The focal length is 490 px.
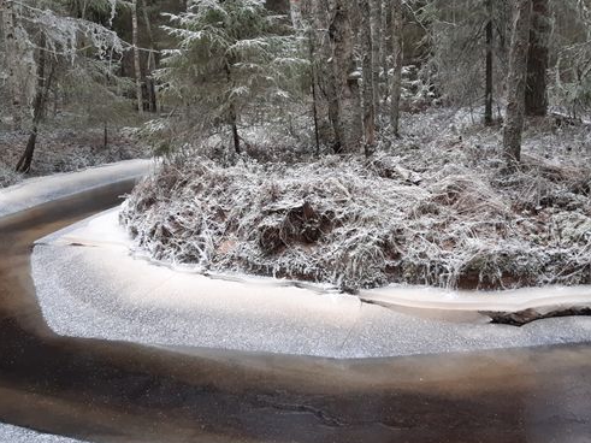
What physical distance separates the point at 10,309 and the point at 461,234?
5.33 m

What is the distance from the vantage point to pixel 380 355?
462 cm

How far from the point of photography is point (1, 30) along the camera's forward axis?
12505 mm

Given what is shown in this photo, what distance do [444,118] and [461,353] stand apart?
969 cm

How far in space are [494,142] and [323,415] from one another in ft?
23.6

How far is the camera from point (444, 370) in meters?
4.36

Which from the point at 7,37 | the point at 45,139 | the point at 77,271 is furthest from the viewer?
the point at 45,139

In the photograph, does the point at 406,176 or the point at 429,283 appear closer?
the point at 429,283

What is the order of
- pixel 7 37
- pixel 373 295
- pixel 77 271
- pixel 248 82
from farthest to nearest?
pixel 7 37 > pixel 248 82 > pixel 77 271 > pixel 373 295

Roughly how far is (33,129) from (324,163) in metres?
8.29

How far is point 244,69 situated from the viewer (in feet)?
26.3

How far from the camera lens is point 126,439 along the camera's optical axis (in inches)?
142

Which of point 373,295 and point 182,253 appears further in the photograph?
point 182,253

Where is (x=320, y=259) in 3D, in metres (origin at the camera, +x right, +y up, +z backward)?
(0.30, -0.43, -5.83)

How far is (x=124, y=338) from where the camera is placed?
16.7 ft

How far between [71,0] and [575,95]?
42.5 feet

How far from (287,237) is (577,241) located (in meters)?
3.38

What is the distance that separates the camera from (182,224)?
22.6 feet

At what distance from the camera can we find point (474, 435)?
11.7ft

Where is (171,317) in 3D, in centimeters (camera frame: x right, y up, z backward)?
(-132, -101, -535)

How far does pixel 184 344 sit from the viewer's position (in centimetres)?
494

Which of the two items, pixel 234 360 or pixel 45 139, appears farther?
pixel 45 139

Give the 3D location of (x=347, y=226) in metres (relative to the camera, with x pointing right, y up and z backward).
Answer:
(0.63, -0.06, -6.00)
